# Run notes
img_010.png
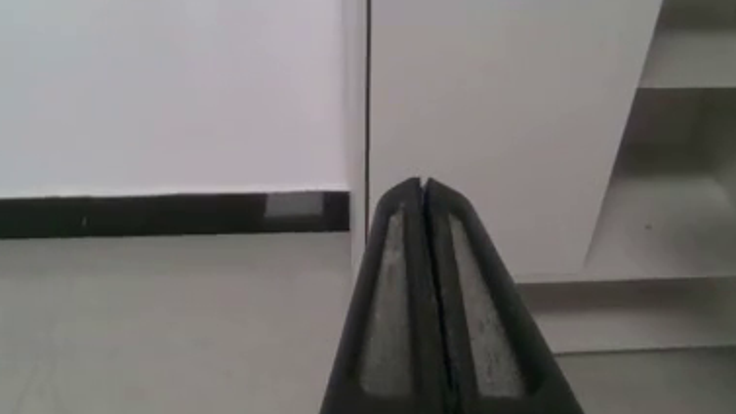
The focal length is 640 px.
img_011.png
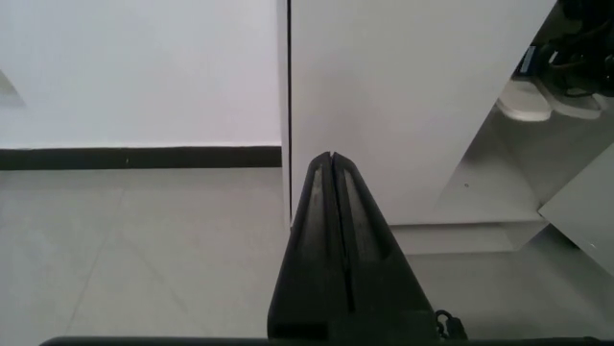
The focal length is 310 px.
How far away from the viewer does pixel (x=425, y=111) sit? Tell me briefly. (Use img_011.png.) It's about 11.9 in away.
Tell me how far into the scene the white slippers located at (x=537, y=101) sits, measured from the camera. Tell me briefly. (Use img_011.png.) It's roughly 12.8 in from the lens.
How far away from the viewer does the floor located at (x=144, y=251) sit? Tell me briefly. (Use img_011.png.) It's 21.5 in away.
